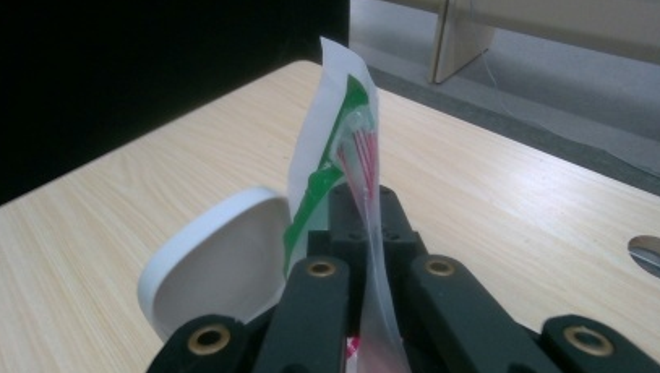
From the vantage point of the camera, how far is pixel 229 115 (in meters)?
0.514

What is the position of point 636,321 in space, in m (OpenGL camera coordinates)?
(0.239, -0.106, -0.277)

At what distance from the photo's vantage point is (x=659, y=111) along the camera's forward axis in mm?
1624

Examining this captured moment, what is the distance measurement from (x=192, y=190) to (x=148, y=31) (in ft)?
1.087

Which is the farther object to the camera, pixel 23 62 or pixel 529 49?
pixel 529 49

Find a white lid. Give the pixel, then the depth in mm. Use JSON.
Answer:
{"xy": [218, 263], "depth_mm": 139}

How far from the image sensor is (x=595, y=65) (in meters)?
1.952

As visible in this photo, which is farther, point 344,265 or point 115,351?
point 115,351

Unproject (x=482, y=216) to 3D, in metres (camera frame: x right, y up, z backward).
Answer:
(0.154, -0.030, -0.357)

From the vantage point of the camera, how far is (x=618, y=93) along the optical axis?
5.745 ft

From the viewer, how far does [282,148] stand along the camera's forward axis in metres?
0.452

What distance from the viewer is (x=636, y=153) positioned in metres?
1.436

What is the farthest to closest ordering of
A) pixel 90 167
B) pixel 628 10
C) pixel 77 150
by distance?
pixel 628 10 → pixel 77 150 → pixel 90 167

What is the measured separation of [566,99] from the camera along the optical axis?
172.9cm

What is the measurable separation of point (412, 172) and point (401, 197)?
0.043 m

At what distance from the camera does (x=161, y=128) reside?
0.497 metres

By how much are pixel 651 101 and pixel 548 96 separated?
44.1 cm

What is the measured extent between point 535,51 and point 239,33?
2032 millimetres
